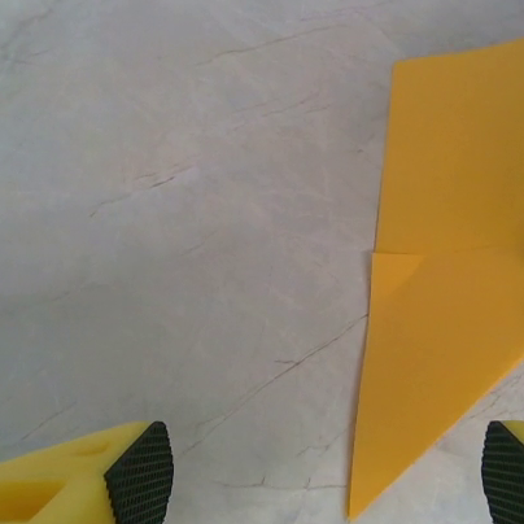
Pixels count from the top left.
The pointed paper located at (471, 280) is located 10.9 cm from the end effector's fingertips.
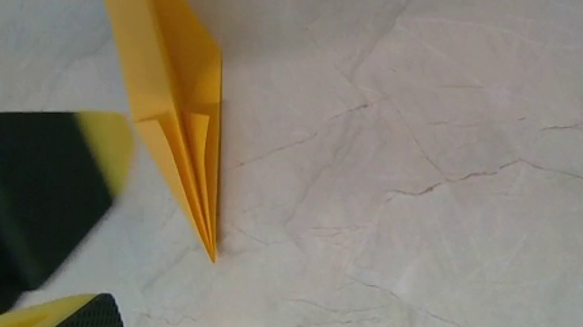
The paper plane is located 25.4 cm from the end effector's fingertips.
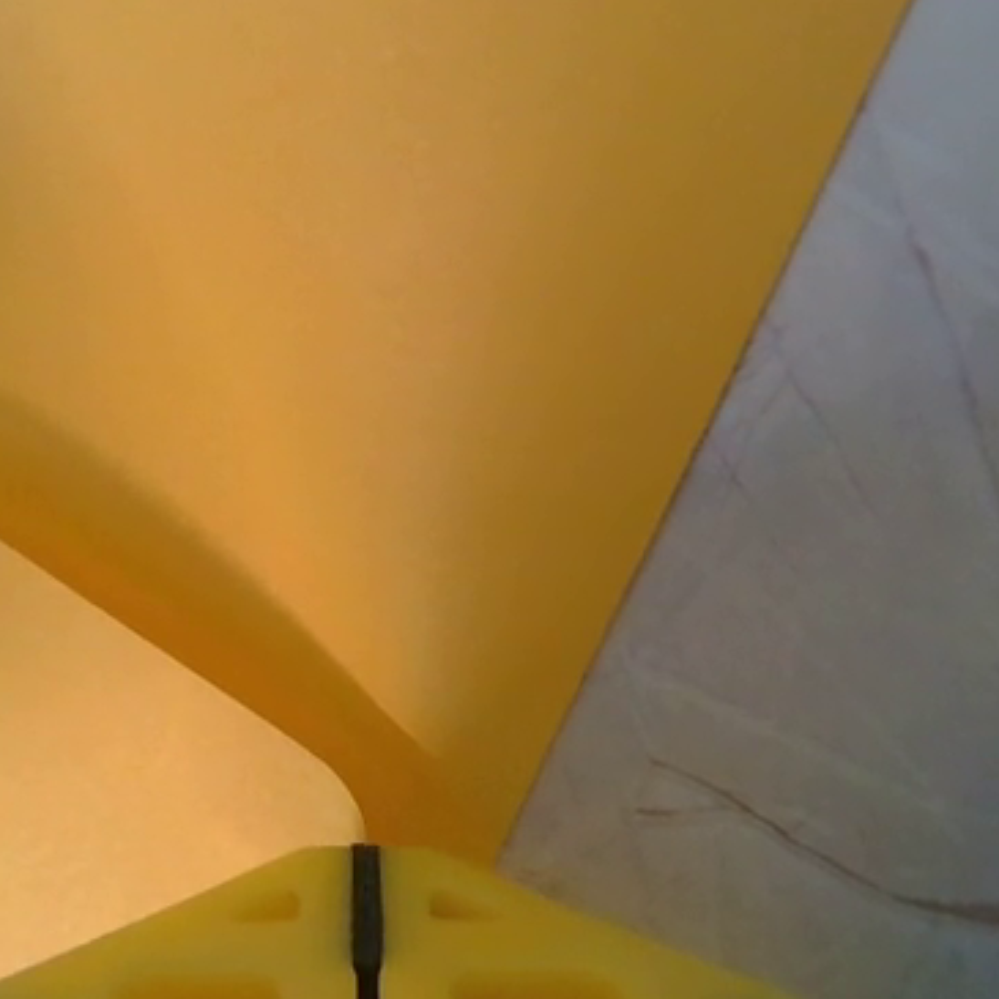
The sheet located at (390, 247) is located 5.5 cm from the end effector's fingertips.
